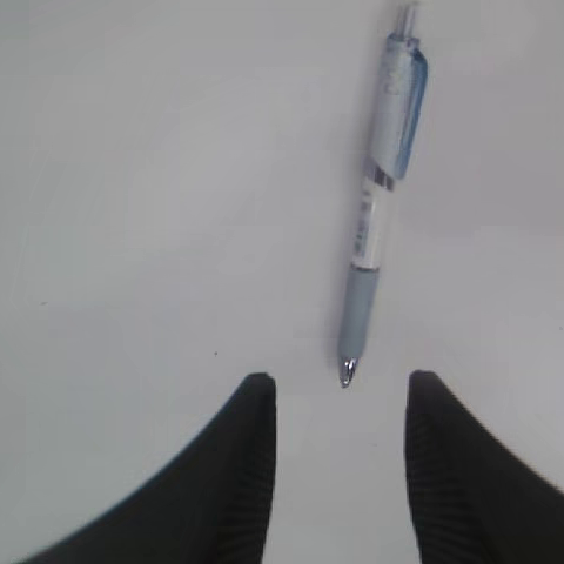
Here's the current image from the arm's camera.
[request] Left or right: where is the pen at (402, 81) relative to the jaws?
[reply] Right
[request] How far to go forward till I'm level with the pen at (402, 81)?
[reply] 10.7 cm
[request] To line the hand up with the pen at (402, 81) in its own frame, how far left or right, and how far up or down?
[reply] 2.2 cm to the right / 5.9 cm up
